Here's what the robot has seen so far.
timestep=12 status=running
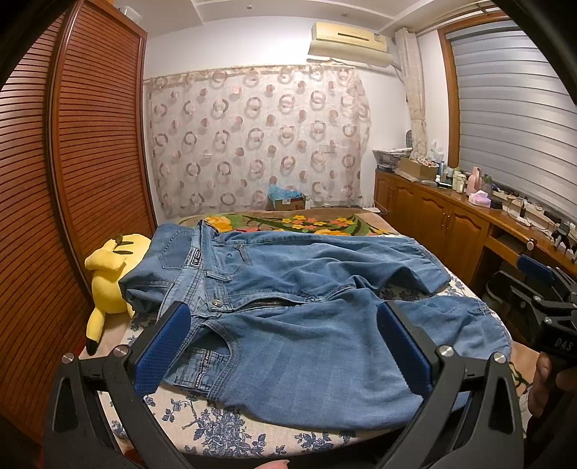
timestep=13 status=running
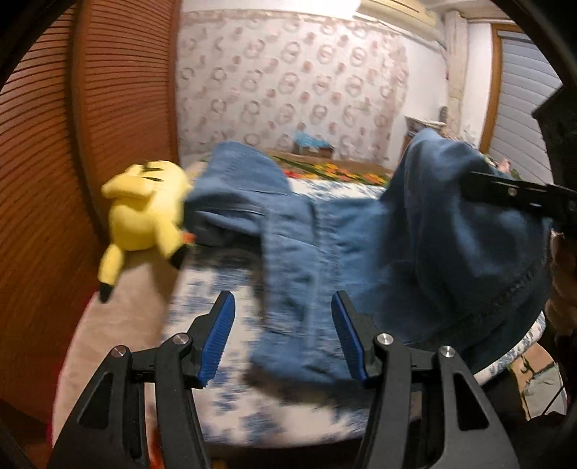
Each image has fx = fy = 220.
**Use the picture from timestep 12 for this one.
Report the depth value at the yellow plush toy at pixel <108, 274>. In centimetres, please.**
50.5 centimeters.

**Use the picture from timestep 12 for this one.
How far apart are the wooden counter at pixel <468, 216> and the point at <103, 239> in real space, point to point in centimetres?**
Looks like 195.3 centimeters.

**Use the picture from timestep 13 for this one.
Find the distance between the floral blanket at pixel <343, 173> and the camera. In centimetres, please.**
Estimated at 127.7 centimeters.

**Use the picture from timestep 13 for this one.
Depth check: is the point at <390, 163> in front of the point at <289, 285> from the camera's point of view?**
no

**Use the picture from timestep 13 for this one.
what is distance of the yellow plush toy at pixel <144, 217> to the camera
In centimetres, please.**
Looks like 45.7 centimeters.

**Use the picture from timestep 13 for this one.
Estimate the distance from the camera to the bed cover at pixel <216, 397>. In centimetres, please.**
It's 14.0 centimeters away.

